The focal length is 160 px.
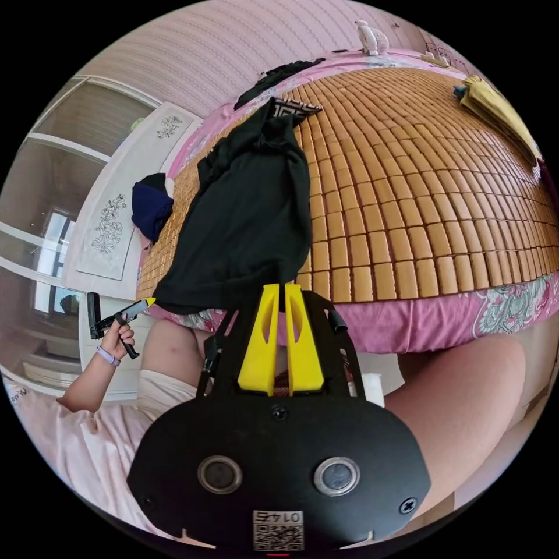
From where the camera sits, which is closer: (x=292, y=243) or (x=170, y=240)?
(x=292, y=243)

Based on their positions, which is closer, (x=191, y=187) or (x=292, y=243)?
(x=292, y=243)

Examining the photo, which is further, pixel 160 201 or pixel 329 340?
pixel 160 201

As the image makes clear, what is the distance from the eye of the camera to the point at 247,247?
25.8 cm

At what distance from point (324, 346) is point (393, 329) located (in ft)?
0.451

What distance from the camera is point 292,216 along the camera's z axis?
0.759 feet

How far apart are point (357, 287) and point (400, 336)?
0.260ft

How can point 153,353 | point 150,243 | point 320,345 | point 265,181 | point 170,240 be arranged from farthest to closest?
point 150,243 → point 170,240 → point 153,353 → point 265,181 → point 320,345

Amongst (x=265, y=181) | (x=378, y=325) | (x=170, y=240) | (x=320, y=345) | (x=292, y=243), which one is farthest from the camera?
(x=170, y=240)

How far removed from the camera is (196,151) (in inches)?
28.81

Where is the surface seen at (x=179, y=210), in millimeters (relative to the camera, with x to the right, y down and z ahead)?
(-415, -304, 555)

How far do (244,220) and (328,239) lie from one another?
0.516 ft

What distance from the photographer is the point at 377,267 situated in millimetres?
161

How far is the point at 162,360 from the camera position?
34.0 centimetres

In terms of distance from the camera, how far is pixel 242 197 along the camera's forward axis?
0.304 metres

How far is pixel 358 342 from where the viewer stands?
0.182m

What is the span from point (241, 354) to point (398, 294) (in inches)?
6.35

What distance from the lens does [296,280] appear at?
0.213m

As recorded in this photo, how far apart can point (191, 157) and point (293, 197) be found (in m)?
1.020

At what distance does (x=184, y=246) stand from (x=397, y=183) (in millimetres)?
466

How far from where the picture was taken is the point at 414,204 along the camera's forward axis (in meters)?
0.144

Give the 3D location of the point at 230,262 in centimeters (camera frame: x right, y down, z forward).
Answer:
(-8.5, -3.7, 26.9)

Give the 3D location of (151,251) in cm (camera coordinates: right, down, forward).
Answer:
(-68.0, -17.3, 69.3)
